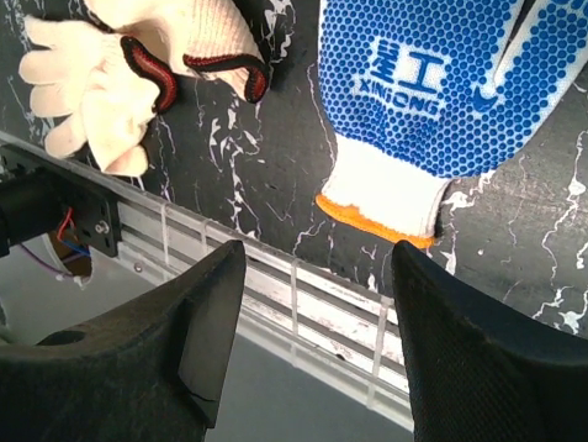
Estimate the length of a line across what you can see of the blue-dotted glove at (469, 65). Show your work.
Actual size ≈ 12.6 cm
Endpoints: (320, 64), (581, 67)
Size in pixels = √((581 − 320)² + (67 − 64)²) = 261 px
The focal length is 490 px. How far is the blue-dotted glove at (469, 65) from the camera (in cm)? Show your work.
Depth = focal length × actual size ÷ size in pixels = 490 × 12.6 ÷ 261 = 23.7 cm
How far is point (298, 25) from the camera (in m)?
0.27
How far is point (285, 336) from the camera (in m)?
0.37
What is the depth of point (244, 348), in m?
0.41
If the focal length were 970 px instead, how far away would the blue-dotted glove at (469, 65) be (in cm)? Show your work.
Depth = focal length × actual size ÷ size in pixels = 970 × 12.6 ÷ 261 = 46.8 cm
